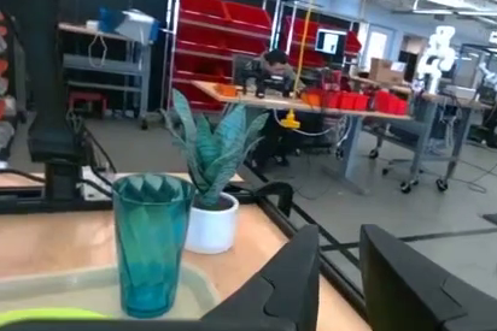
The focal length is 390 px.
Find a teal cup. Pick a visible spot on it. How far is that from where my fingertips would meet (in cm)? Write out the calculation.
Where the fingertips would meet: at (338, 238), depth ~ 10.9 cm
Teal cup: at (144, 225), depth ~ 40.2 cm
Ahead = object depth - fingertip depth = 40.2 - 10.9 = 29.3 cm
Right of the fingertips ~ -17.3 cm
Down from the fingertips ~ 3.7 cm
Straight-line distance = sqrt(ahead**2 + right**2 + down**2) = sqrt(29.3**2 + (-17.3)**2 + 3.7**2) = 34.2 cm
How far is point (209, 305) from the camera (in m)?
0.469
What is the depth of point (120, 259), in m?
0.429
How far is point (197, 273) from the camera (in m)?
0.514
